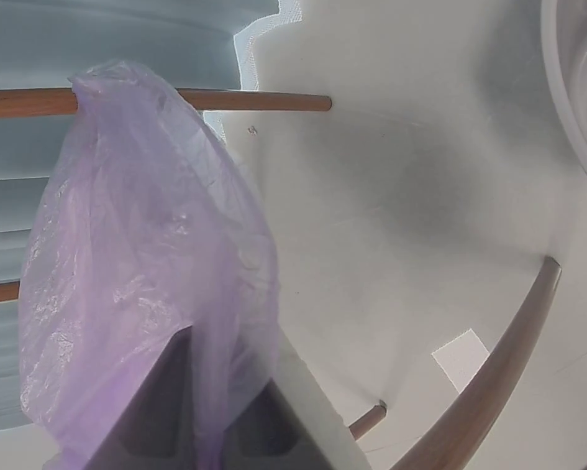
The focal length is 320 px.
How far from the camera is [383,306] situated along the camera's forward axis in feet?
2.009

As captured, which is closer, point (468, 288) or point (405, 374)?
point (468, 288)

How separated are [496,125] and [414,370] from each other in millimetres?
421

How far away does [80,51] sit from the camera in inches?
17.07

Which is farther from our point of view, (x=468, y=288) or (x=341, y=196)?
(x=341, y=196)

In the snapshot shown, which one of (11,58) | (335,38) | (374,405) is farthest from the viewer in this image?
(374,405)

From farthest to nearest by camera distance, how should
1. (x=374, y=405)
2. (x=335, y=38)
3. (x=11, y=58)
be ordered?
(x=374, y=405), (x=335, y=38), (x=11, y=58)

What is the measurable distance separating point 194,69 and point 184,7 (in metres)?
0.143

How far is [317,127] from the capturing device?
0.639m

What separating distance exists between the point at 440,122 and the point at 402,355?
0.402m

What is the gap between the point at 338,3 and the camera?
20.92 inches

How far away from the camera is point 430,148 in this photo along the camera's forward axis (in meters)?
0.498

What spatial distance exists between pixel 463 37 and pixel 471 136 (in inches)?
5.69

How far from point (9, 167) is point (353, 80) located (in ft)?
2.239

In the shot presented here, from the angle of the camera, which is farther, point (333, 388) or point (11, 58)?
point (333, 388)

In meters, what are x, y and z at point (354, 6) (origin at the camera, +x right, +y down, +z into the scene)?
(0.137, -0.408, 0.513)

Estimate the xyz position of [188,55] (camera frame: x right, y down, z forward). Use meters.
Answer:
(-0.214, -0.385, 0.597)

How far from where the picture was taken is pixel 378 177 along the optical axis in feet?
1.881

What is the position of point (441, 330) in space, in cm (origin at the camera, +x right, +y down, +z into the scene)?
(24.8, 16.1, 53.9)

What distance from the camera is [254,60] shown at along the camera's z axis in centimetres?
72.6

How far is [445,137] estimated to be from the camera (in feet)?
1.561

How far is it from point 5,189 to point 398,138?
78.3 centimetres

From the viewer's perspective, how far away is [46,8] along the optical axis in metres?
0.345
